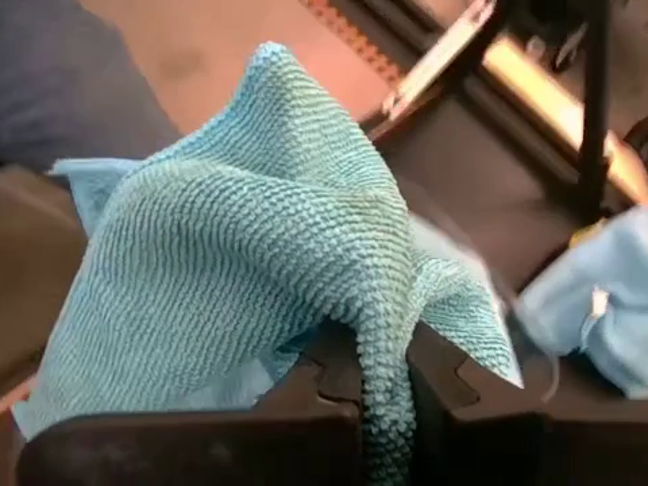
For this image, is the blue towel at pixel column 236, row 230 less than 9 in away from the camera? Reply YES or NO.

YES

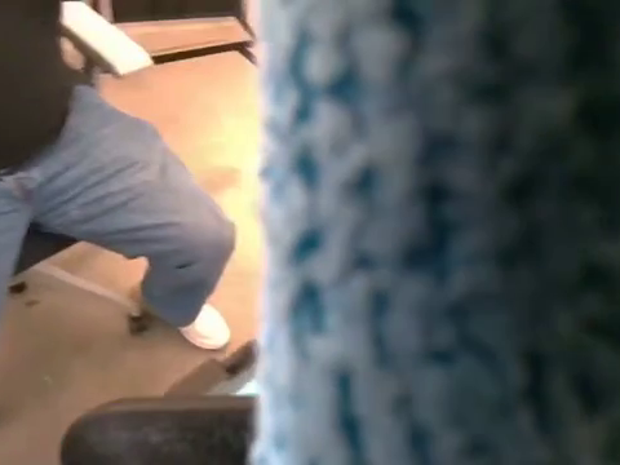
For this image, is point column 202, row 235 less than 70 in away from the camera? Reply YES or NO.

YES

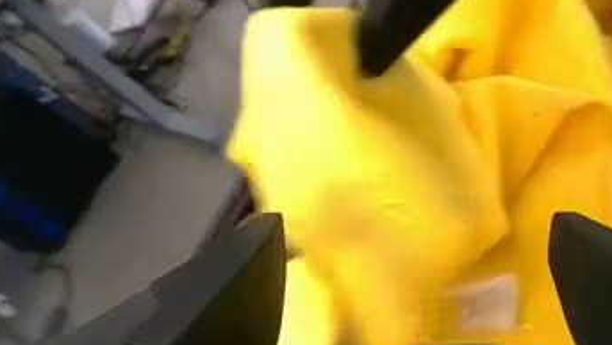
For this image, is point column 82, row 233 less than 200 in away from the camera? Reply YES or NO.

YES

